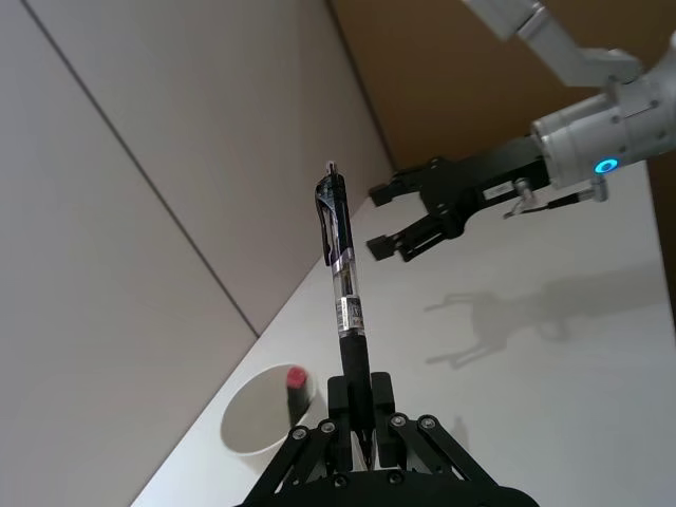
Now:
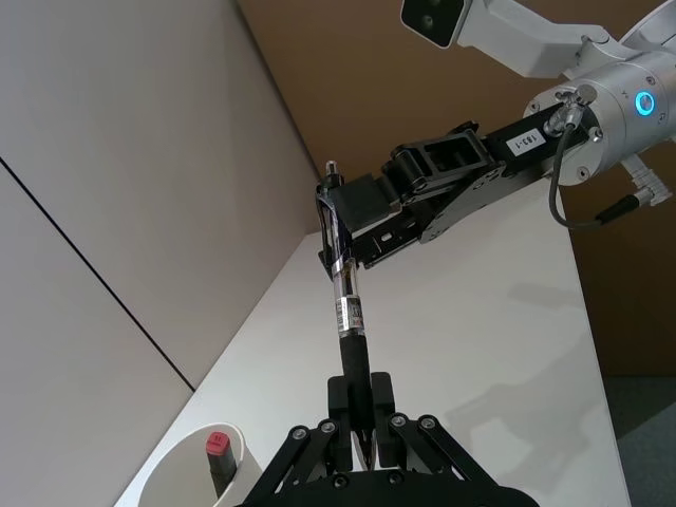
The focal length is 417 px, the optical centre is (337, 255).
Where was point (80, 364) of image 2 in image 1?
[163, 301]
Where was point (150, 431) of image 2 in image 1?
[218, 369]
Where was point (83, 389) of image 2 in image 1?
[165, 323]
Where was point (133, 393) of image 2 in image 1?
[206, 333]
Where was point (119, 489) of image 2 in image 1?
[191, 416]
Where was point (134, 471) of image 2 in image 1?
[204, 402]
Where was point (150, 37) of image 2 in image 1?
out of view
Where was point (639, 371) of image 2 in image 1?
out of view
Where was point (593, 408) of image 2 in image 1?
out of view
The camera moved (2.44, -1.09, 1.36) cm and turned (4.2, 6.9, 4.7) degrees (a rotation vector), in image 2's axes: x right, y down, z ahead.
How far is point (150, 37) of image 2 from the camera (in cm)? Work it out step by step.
Match in image 1: out of view, so can't triangulate
Estimated depth ≈ 66.4 cm
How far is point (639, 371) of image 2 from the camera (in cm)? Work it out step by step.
Match in image 1: out of view, so can't triangulate
Estimated depth ≈ 99.2 cm
